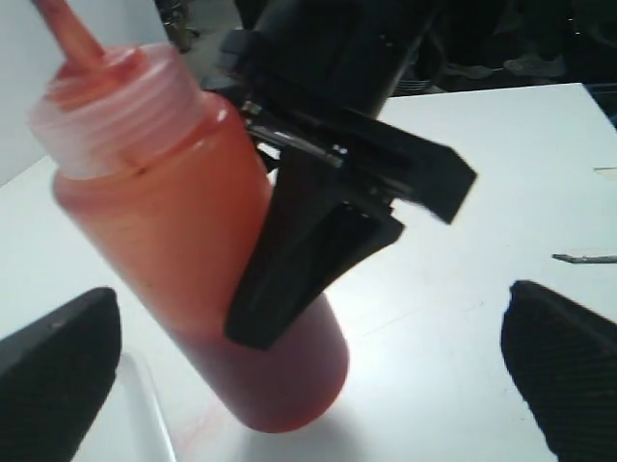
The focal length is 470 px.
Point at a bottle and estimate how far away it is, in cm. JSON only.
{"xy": [161, 180], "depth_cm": 12.4}
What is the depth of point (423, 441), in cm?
24.3
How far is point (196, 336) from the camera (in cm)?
15.9
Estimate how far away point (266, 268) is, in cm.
14.6
